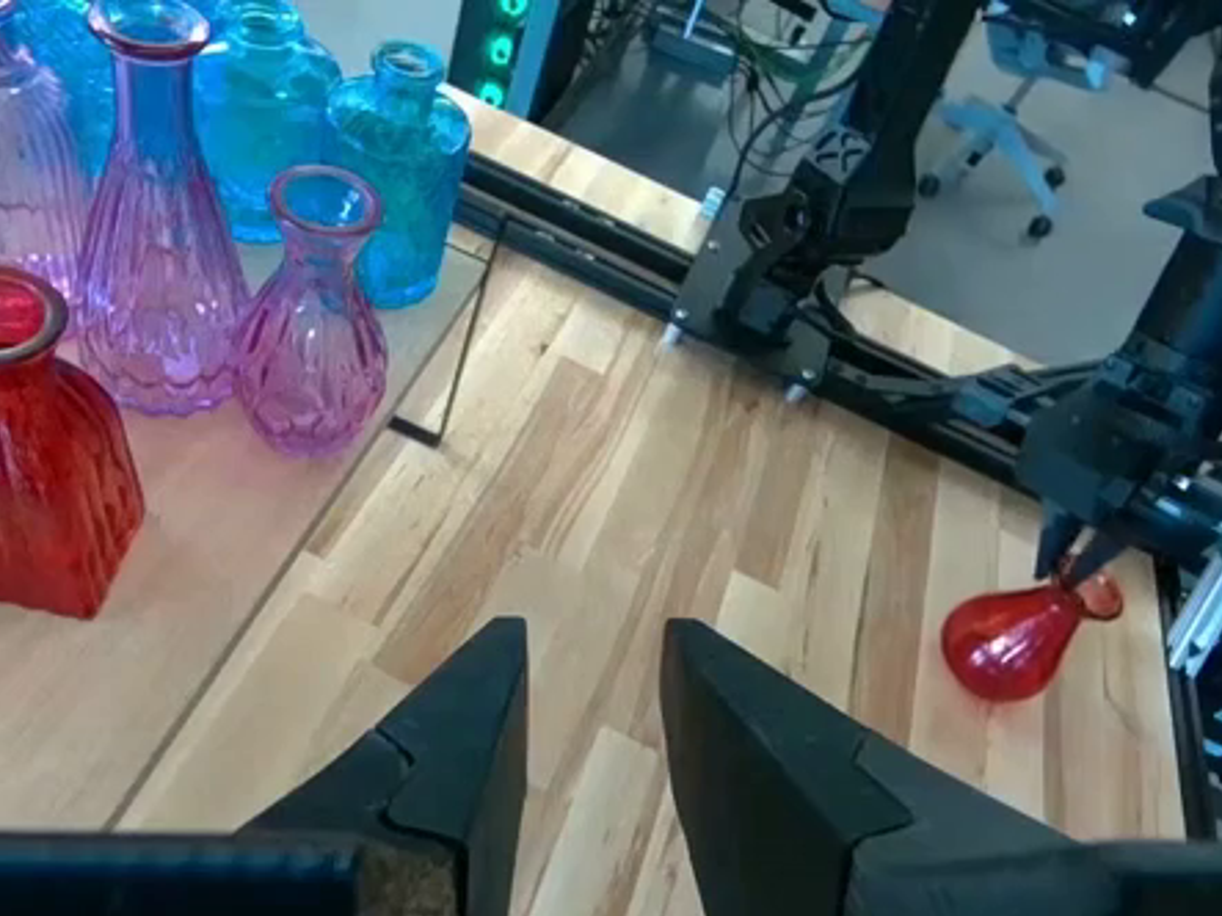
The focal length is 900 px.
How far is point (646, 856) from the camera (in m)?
0.452
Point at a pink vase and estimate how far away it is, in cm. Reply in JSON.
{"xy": [313, 362], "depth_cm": 32.1}
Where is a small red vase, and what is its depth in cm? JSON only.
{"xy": [31, 498], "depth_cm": 25.6}
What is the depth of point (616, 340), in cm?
68.4
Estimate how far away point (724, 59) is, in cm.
236.3
